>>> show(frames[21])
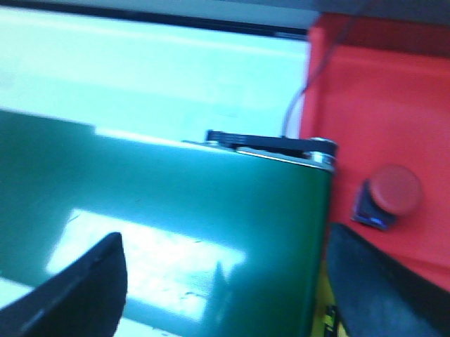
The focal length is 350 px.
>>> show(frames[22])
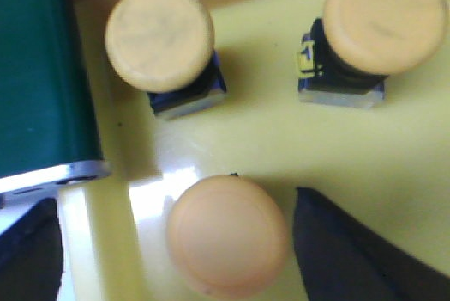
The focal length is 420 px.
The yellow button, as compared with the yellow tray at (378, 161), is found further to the left in the image.
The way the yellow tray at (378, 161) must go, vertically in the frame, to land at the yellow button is up.
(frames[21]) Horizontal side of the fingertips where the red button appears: right
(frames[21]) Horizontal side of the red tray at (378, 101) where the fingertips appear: left
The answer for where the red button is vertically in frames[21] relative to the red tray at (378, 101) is down.
